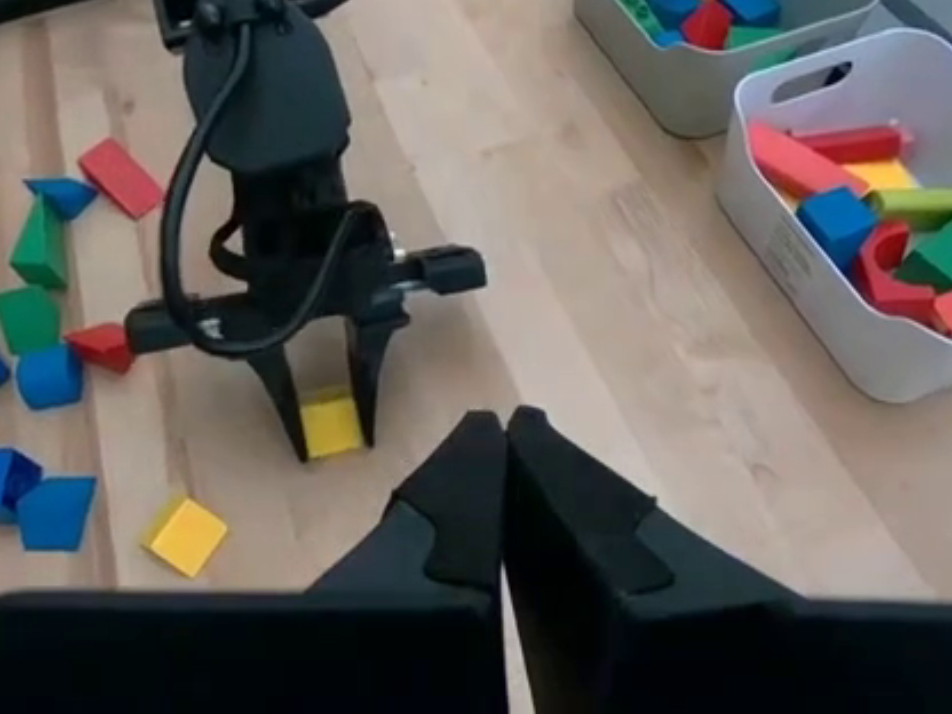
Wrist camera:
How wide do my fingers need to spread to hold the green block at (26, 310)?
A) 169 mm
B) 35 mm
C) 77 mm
B
